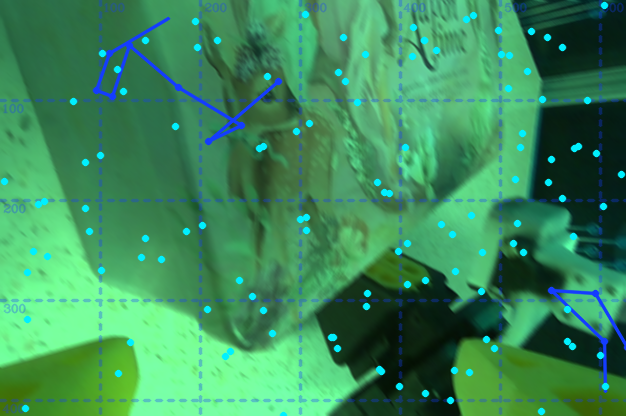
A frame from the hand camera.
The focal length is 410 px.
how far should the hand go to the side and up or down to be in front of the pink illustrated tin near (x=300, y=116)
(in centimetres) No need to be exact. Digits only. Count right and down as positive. (+0, -4)
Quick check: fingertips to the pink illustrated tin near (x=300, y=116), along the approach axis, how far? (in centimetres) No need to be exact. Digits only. 5
